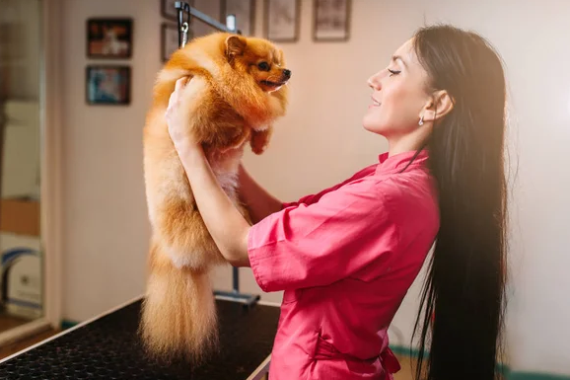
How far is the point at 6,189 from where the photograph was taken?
10.3ft

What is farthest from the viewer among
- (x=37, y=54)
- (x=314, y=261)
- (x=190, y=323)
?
(x=37, y=54)

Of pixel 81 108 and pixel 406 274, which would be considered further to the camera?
pixel 81 108

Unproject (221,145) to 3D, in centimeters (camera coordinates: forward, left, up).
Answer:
(101, 13, 9)

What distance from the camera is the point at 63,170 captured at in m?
3.06

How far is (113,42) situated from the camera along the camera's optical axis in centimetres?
288

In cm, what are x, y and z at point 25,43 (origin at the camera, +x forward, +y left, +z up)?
(299, 159, 89)

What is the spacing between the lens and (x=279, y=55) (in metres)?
1.14

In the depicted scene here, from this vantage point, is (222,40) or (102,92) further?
(102,92)

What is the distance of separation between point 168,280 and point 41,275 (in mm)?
2372

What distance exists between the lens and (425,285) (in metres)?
1.18

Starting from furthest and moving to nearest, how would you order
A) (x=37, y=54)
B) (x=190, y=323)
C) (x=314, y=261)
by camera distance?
(x=37, y=54) > (x=190, y=323) > (x=314, y=261)

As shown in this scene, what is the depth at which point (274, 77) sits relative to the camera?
109 centimetres

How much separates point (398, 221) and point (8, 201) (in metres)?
2.97

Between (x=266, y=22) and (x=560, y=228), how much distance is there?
1.83 metres

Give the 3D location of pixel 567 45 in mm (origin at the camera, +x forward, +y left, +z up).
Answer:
(2193, -1274, 649)

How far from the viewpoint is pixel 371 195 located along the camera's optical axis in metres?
0.87

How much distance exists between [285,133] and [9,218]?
1.86m

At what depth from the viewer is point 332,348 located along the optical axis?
3.20 feet

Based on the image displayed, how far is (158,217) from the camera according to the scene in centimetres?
103

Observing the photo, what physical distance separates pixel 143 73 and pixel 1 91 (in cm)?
98

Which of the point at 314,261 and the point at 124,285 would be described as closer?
the point at 314,261

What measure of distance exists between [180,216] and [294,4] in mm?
1967
